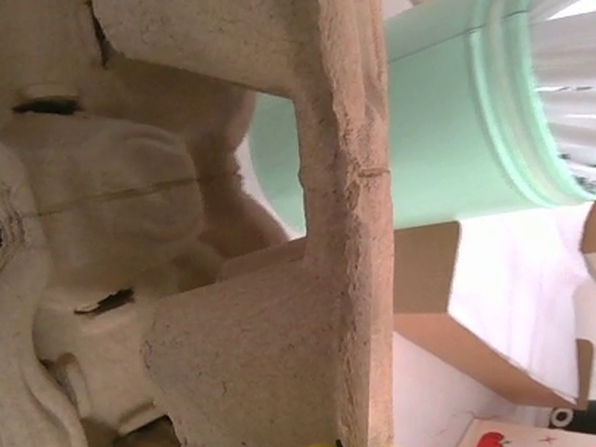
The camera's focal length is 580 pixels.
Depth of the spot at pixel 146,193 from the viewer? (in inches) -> Approximately 6.3in.
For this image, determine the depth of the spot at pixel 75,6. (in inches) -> The spot at pixel 75,6 sits about 7.6in away.
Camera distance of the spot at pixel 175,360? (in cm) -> That's 12.3cm.
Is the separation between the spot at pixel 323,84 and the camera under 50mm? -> no
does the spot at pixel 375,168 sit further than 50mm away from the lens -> yes
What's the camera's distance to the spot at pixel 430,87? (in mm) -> I'd say 226mm.
